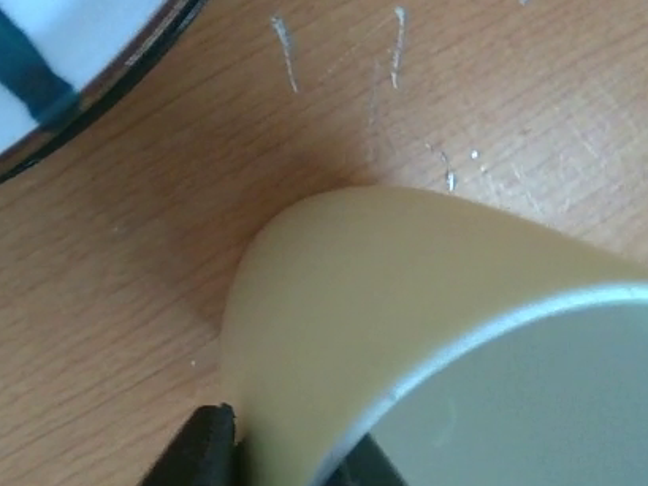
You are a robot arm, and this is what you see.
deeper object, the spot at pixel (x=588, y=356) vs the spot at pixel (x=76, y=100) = spot at pixel (x=588, y=356)
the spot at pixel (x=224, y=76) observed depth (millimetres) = 152
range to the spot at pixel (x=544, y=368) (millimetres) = 129
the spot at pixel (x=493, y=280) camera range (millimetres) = 74
